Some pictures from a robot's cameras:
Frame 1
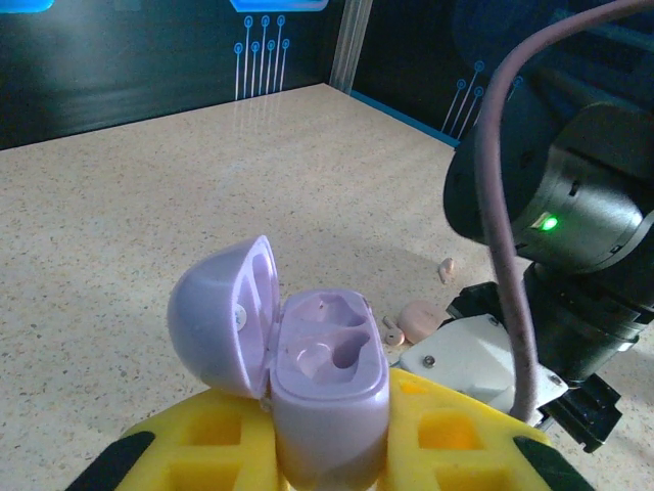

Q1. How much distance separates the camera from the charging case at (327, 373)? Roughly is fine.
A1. 7 cm

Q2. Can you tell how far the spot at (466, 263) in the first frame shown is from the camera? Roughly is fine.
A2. 47 cm

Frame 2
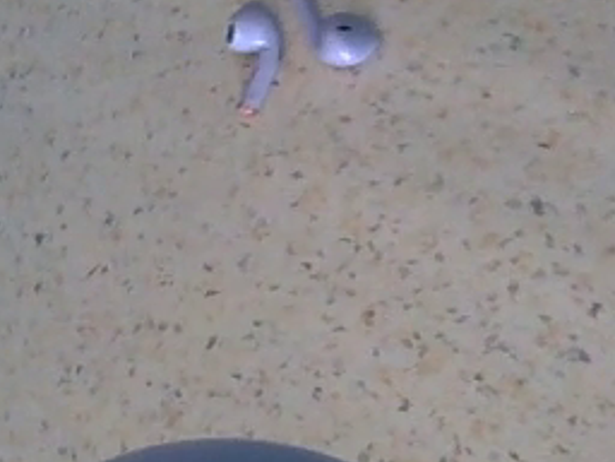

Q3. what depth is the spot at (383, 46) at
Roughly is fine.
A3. 27 cm

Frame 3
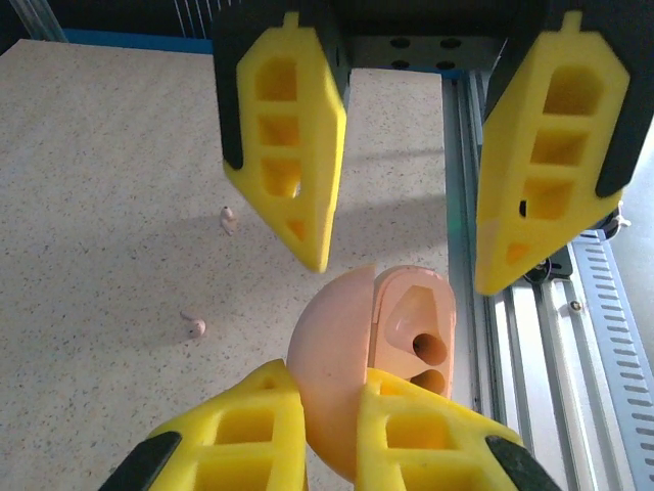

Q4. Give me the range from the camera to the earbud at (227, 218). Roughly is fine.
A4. 43 cm

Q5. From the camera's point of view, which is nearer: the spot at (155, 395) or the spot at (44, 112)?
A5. the spot at (155, 395)

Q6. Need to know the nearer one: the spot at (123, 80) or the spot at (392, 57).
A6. the spot at (392, 57)

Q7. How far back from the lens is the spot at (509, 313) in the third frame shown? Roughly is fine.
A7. 37 cm

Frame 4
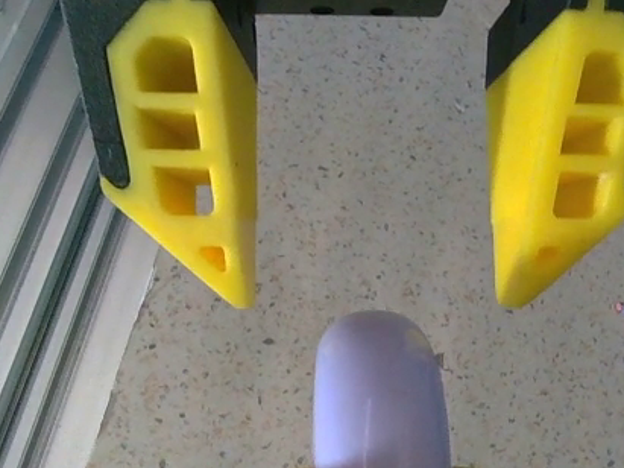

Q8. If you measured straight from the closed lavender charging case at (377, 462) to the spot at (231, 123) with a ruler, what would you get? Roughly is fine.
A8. 7 cm

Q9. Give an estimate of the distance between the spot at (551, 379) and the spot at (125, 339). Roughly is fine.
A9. 22 cm

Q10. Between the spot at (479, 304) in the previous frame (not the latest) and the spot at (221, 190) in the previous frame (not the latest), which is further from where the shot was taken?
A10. the spot at (221, 190) in the previous frame (not the latest)

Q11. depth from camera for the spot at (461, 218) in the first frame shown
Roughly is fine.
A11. 17 cm

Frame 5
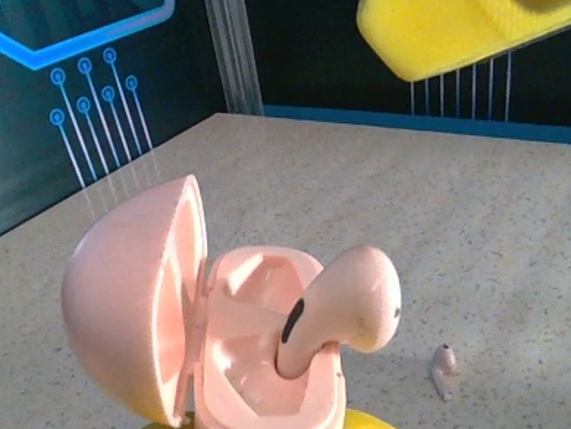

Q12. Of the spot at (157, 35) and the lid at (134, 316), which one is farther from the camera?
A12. the spot at (157, 35)

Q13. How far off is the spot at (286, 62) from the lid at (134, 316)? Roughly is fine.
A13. 75 cm

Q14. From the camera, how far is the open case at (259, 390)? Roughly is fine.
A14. 8 cm

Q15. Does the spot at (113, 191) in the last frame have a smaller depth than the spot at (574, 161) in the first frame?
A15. nope

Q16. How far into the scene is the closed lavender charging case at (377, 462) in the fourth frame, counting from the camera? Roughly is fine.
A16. 8 cm

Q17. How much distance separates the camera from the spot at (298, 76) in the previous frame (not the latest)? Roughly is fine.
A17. 35 cm

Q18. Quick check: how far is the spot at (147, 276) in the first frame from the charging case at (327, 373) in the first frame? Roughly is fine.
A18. 33 cm

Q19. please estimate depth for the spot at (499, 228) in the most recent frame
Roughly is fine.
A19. 45 cm

